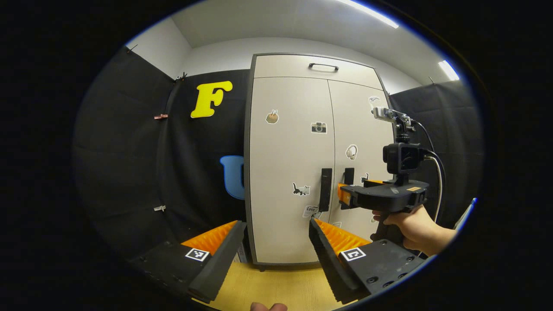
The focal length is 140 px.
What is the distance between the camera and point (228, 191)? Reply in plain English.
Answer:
About 0.794 m from the camera.
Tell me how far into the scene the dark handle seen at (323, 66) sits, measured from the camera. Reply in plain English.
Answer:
Approximately 0.388 m.
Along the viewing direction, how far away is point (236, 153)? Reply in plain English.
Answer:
Somewhere near 0.796 m.
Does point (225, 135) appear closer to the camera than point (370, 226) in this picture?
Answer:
no
